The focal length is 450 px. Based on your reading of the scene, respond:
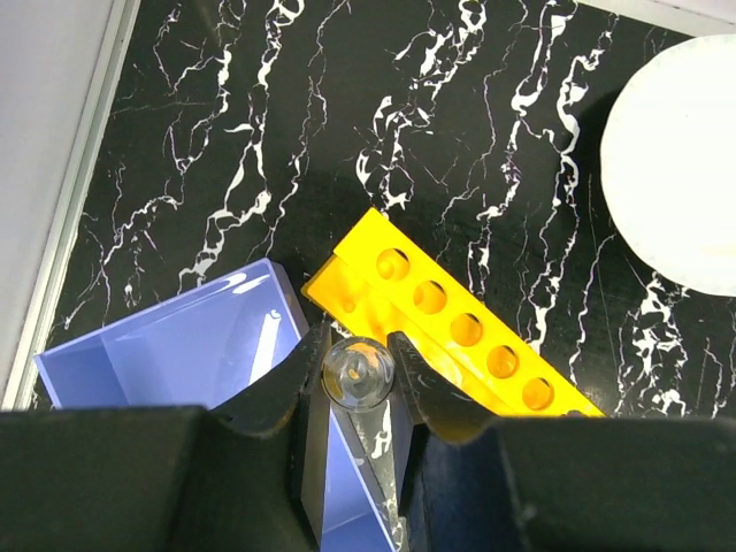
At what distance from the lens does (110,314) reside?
0.368 m

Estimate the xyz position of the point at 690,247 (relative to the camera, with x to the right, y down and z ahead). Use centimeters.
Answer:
(26.4, -2.7, 36.5)

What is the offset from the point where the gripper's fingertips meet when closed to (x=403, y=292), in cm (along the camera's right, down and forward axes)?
(2.3, -1.1, 13.8)

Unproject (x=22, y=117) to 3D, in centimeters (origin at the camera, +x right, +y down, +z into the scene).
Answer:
(-24.7, -11.6, 31.6)

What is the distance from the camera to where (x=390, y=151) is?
1.246ft

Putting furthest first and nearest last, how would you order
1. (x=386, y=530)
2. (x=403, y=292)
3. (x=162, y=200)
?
(x=162, y=200) → (x=386, y=530) → (x=403, y=292)

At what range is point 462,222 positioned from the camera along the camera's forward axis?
382 millimetres

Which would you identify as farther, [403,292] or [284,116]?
[284,116]

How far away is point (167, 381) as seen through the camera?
1.198 feet

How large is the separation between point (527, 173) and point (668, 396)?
0.232 m

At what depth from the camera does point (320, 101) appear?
0.377 meters

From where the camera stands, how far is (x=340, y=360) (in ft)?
0.403

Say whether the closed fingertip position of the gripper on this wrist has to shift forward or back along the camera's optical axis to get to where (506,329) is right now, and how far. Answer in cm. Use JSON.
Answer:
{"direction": "forward", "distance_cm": 14.1}

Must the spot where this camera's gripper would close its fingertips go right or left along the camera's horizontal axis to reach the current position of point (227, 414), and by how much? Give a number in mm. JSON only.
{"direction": "left", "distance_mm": 22}

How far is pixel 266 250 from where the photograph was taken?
14.73 inches

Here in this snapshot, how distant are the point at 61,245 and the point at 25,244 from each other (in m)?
0.024

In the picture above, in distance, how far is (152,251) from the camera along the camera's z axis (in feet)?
1.212

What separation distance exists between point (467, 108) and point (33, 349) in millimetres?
414

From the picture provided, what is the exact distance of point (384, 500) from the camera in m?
0.375

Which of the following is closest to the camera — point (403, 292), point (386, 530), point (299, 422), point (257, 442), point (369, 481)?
point (257, 442)

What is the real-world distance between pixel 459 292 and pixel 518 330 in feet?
0.400

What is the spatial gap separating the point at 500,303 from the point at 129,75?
36.6cm

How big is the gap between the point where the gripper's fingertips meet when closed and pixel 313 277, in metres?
0.225

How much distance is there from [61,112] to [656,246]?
482mm

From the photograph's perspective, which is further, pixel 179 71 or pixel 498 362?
pixel 179 71

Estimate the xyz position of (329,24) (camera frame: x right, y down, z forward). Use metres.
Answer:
(-0.034, -0.217, 0.379)

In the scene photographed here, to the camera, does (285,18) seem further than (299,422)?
Yes
